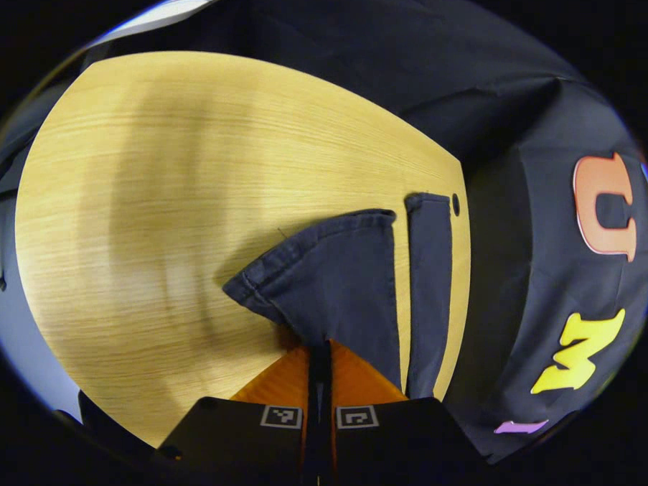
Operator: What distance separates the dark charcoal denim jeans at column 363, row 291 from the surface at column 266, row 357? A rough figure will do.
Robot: 10 centimeters
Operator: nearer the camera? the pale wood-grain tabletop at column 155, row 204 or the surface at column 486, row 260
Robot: The pale wood-grain tabletop at column 155, row 204
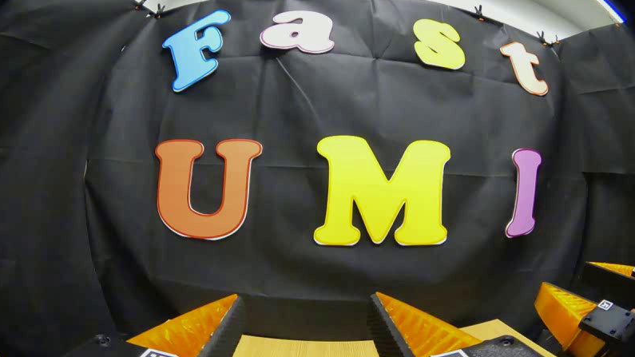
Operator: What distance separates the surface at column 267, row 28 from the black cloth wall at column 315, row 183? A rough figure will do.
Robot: 60 centimeters
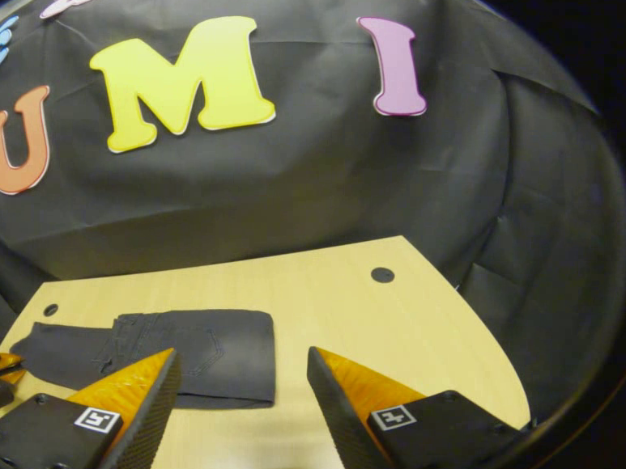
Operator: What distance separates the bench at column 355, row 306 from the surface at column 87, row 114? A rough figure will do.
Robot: 72 centimeters
